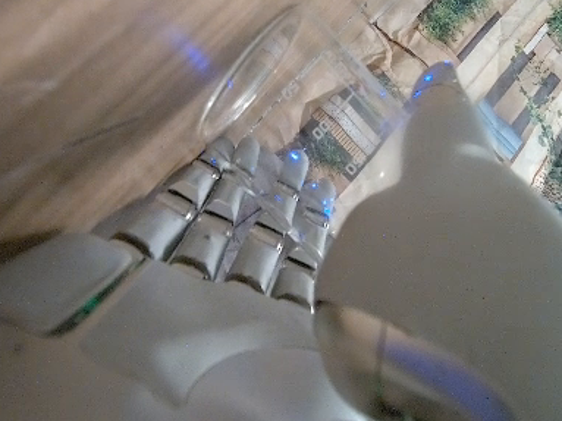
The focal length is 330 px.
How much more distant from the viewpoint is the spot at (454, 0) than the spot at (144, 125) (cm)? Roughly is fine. around 63 cm
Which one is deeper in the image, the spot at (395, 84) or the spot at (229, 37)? the spot at (395, 84)
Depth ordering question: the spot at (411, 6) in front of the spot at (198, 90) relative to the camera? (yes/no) no
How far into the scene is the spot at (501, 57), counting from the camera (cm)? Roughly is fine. around 72 cm
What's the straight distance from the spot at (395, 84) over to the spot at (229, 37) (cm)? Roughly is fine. around 61 cm
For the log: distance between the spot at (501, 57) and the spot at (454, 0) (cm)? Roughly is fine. around 15 cm
